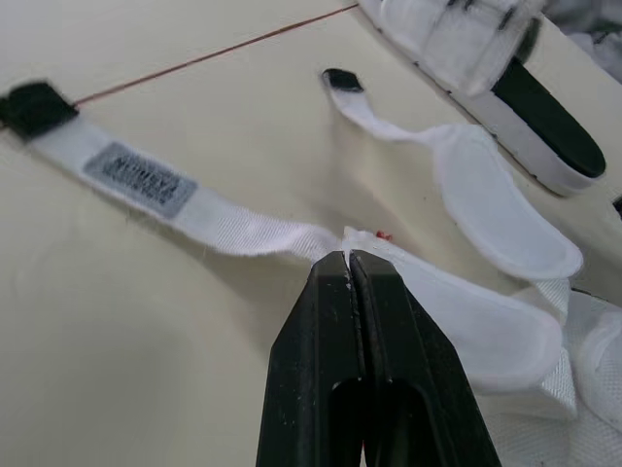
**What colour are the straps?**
The straps are white with dark tips.

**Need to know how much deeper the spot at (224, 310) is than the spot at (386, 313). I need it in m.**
0.071 m.

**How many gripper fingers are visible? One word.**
Two

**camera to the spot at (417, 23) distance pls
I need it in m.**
0.275 m.

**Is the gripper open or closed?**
It is closed.

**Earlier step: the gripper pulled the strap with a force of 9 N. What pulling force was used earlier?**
The pulling force used earlier was 9 N.

